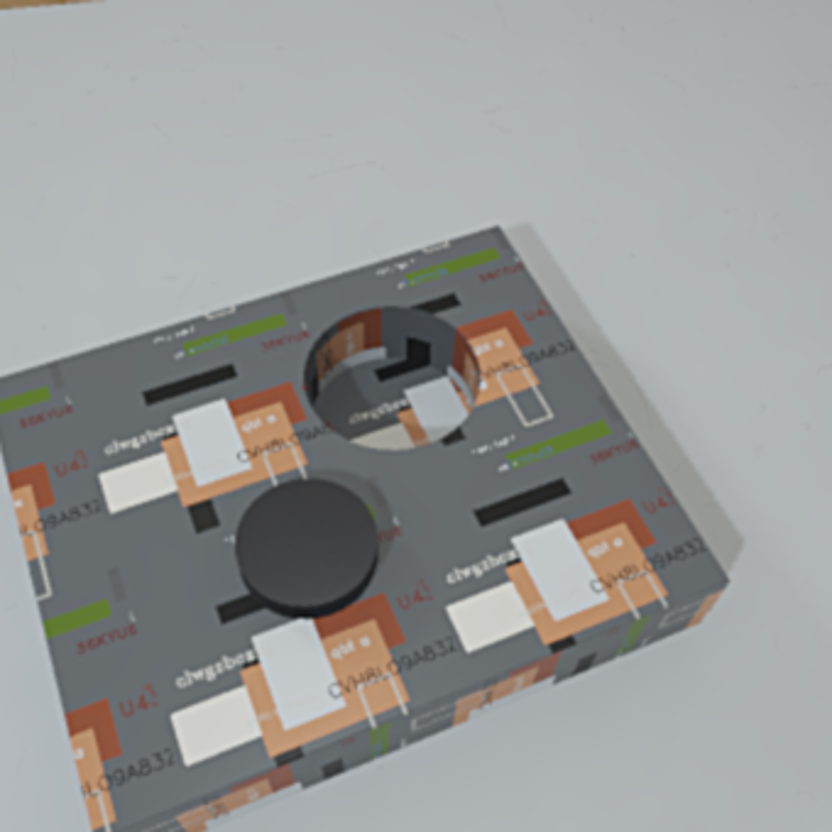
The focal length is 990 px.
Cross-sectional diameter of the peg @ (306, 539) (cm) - 3.2cm
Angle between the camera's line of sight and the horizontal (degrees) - 56 degrees
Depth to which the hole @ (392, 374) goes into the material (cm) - 2.3cm
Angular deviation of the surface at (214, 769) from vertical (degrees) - 90 degrees
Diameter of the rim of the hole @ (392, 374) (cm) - 4.6cm
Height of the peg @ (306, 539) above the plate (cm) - 0.8cm
